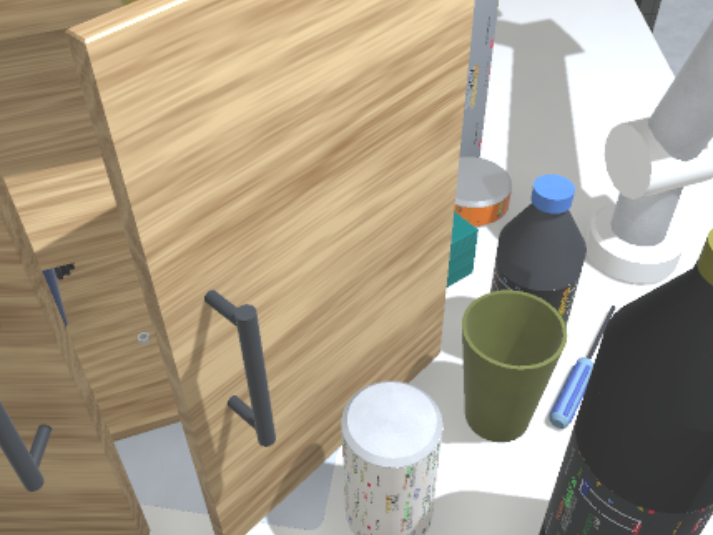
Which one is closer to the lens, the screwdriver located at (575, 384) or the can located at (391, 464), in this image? can
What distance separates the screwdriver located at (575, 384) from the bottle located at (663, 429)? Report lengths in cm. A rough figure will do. 28
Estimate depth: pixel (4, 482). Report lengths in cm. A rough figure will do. 50
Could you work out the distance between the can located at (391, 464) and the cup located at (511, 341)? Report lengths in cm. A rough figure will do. 19
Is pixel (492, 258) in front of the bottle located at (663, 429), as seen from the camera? nope
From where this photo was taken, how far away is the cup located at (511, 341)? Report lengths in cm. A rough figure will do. 62
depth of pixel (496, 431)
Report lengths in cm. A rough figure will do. 61
